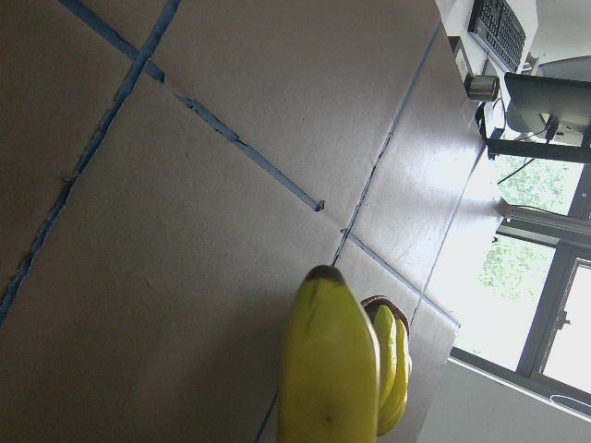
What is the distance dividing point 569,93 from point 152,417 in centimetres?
100.6

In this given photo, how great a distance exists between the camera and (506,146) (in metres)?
1.146

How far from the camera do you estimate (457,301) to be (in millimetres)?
1192

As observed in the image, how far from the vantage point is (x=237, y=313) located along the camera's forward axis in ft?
1.656

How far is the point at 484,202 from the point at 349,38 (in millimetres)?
782

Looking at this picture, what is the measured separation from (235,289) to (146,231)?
0.471 feet

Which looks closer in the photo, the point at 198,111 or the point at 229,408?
the point at 198,111

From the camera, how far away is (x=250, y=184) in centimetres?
47.1

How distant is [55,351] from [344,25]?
0.468 m

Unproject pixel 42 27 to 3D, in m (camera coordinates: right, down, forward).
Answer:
(-0.170, -0.132, 0.285)

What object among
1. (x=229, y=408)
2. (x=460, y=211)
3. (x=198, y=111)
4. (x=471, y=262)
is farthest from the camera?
(x=471, y=262)

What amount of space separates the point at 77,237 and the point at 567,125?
1.152 metres

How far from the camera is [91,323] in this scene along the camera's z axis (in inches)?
14.37

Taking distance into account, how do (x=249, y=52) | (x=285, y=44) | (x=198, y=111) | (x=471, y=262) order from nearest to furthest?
1. (x=198, y=111)
2. (x=249, y=52)
3. (x=285, y=44)
4. (x=471, y=262)

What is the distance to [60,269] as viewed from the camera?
13.14 inches

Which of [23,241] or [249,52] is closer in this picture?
[23,241]

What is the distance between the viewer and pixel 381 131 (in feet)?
2.154

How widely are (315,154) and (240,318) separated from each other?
0.223 metres

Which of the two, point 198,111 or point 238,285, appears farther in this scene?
point 238,285

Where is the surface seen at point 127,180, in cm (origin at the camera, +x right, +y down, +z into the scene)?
(-14.1, -3.6, 35.9)

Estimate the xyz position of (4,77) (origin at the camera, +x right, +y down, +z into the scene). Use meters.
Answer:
(-0.189, -0.095, 0.276)

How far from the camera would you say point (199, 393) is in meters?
0.485

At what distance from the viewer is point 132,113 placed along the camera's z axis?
348mm
